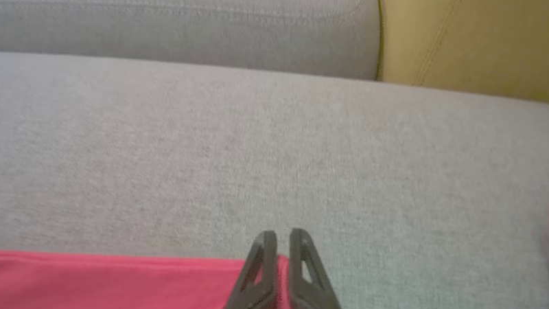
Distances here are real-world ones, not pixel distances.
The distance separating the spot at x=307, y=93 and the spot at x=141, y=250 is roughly 6.1 inches.
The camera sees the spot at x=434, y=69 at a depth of 14.4 inches.
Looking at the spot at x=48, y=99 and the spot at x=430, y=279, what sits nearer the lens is the spot at x=430, y=279.
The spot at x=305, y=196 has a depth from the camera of 7.2 inches.
